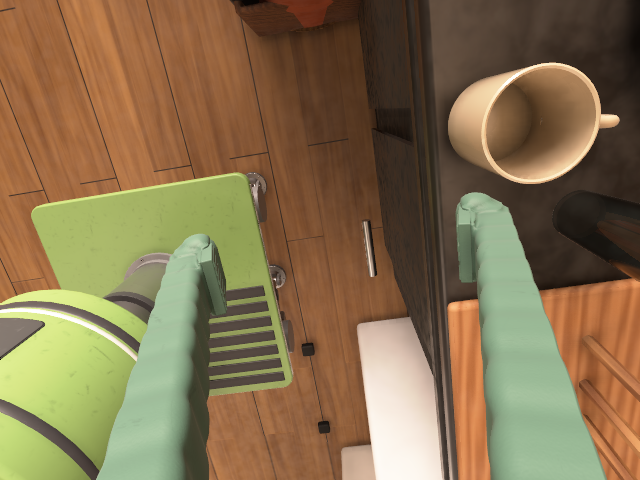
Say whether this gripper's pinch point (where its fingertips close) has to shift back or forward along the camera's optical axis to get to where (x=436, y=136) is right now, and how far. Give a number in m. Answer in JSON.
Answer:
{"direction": "forward", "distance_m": 0.206}

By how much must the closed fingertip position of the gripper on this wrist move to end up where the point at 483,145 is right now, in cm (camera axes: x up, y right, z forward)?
(8.6, 13.4, 10.0)

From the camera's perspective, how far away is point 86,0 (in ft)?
3.907

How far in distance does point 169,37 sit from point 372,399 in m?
1.290

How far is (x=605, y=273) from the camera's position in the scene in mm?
488

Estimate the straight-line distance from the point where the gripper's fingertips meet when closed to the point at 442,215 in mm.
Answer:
277

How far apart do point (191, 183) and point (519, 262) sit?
805mm

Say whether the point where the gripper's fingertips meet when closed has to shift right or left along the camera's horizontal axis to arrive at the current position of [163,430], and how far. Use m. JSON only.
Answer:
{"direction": "left", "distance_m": 0.047}

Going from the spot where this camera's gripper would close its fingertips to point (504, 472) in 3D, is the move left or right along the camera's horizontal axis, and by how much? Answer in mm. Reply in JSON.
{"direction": "right", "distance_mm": 23}

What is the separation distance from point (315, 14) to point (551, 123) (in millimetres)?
852

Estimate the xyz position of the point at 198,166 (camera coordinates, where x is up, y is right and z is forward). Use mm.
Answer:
(261, -431, 1350)

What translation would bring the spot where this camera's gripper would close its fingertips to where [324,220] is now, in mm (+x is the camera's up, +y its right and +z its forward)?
(75, 7, 1170)

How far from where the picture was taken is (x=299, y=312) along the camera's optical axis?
60.22 inches

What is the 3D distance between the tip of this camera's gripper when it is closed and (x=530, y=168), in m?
0.257

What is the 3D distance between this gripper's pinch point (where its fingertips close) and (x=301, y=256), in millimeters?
1222

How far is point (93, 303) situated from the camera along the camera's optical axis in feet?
1.776

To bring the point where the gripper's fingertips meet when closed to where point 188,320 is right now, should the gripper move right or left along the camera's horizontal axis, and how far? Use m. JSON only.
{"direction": "left", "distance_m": 0.060}

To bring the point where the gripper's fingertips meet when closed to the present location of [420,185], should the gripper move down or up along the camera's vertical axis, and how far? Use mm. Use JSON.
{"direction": "up", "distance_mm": 75}

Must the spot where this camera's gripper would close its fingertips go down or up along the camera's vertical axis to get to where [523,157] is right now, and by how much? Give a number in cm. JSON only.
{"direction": "up", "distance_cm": 9.2}

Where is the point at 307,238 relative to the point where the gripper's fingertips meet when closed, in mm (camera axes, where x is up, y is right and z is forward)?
(9, -57, 1194)
